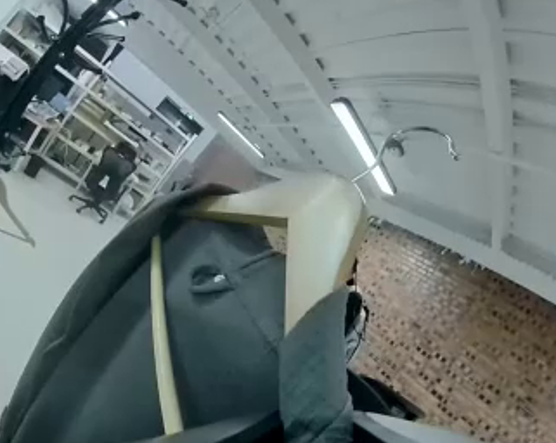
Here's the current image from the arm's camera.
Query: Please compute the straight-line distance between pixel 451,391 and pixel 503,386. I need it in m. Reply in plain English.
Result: It's about 0.47 metres.
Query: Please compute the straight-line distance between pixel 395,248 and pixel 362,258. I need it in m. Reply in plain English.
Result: It's about 0.43 metres.
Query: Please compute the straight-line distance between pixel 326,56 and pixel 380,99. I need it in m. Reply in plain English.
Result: It's about 0.62 metres.
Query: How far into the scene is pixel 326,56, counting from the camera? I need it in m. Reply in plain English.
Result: 2.27 metres or so.
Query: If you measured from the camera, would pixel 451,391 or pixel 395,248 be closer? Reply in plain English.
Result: It looks like pixel 451,391 is nearer.
